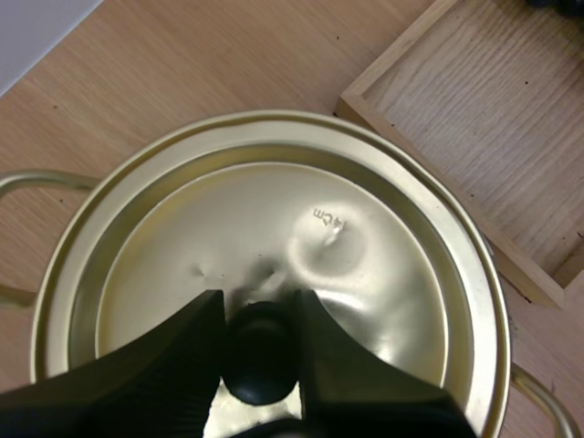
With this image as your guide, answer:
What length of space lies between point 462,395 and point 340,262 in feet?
0.213

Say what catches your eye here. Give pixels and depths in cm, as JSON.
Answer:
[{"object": "tabletop", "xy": [182, 83], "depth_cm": 20.8}, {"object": "tray", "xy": [493, 118], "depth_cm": 20.2}, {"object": "lid", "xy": [366, 265], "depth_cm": 13.3}]

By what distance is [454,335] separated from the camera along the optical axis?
0.131 metres

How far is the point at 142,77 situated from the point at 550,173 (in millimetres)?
243

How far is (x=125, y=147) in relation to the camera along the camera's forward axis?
20.5 centimetres

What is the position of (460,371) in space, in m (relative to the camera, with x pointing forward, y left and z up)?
(0.129, -0.059, -0.056)

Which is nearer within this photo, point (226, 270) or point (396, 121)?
point (226, 270)

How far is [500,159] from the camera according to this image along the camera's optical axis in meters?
0.200

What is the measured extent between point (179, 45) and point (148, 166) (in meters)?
0.115

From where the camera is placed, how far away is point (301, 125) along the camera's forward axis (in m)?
0.133

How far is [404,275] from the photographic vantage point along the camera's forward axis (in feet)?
0.436

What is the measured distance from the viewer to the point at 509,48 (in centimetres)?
20.4

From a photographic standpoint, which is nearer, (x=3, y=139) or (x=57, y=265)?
(x=57, y=265)

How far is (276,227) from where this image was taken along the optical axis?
0.134m

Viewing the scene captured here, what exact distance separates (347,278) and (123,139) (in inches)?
6.13

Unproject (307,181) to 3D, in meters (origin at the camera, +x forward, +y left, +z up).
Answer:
(0.136, -0.004, 0.014)

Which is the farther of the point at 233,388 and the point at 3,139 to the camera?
the point at 3,139

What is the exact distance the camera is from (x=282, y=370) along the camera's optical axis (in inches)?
4.28
